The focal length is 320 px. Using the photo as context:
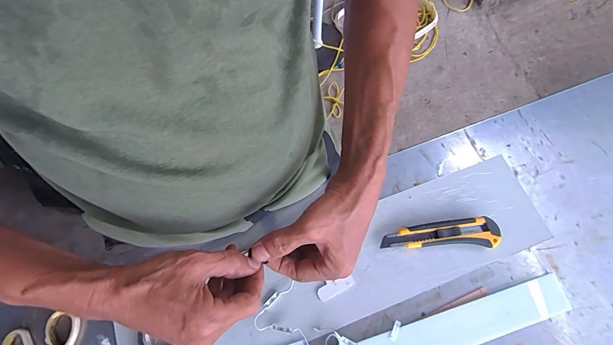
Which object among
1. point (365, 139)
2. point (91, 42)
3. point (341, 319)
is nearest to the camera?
point (91, 42)

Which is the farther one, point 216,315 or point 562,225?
point 562,225

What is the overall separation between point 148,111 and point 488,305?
0.470m

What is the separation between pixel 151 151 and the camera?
0.243 m

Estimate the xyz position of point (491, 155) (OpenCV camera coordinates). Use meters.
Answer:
(0.292, -0.027, 0.502)

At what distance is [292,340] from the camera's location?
0.414 metres

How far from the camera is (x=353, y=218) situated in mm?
278

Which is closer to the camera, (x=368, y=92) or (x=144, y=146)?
(x=144, y=146)

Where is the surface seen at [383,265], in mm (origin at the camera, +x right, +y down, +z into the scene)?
(106, 129, 443)

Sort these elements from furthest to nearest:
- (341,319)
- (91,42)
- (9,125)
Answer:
(341,319)
(9,125)
(91,42)

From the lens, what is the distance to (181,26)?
0.185 metres

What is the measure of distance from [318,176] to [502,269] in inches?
11.40

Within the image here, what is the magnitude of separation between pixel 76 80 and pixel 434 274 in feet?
1.458

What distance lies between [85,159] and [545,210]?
571 mm

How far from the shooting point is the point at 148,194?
0.261 meters

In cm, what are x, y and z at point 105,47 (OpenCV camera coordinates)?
(-11.8, -7.3, 18.6)

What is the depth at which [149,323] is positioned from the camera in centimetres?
24.4

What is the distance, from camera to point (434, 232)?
1.456 feet

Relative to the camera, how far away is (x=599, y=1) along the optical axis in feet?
5.166

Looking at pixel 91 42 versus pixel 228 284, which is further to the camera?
pixel 228 284

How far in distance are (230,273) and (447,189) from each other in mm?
349

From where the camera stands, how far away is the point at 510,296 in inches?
17.14

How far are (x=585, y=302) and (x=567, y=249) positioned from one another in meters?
0.071
